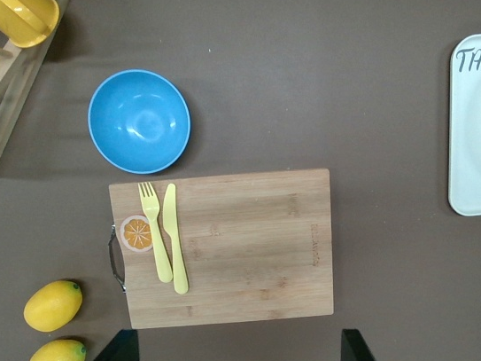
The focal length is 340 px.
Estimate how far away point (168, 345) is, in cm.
57.3
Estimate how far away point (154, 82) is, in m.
0.460
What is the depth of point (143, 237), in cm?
51.9
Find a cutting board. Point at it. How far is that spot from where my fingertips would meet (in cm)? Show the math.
Where the fingertips would meet: at (240, 336), depth ≈ 16.4 cm
Cutting board: at (233, 247), depth ≈ 52.9 cm
Forward = object depth - fingertip depth = 52.9 - 16.4 = 36.5 cm
Right of the fingertips ≈ -3.4 cm
Down from the fingertips ≈ 0.1 cm
Total distance = √(forward² + right² + down²) = √(36.5² + (-3.4)² + 0.1²) = 36.7 cm
